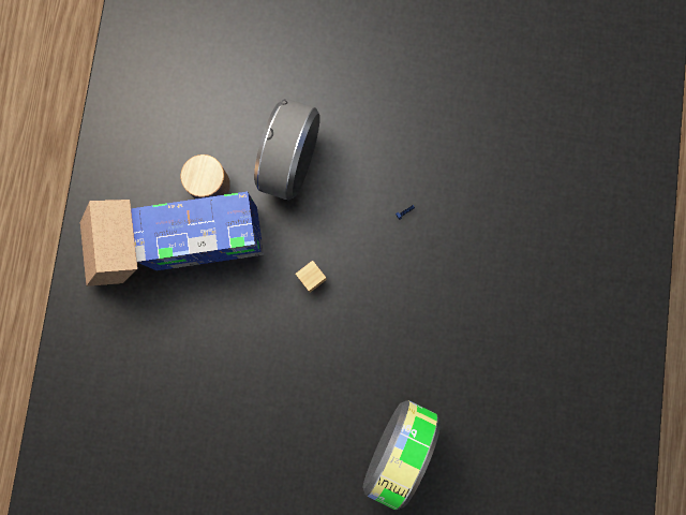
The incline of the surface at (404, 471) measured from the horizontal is 10 deg.
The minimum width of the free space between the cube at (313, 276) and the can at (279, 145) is 5.8 cm.
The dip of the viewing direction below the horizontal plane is 82 deg.
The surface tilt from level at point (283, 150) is 17 deg.
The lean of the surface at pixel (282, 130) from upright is 85 deg.
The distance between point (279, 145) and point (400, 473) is 28.1 cm.
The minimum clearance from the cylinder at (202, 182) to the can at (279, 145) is 3.0 cm.
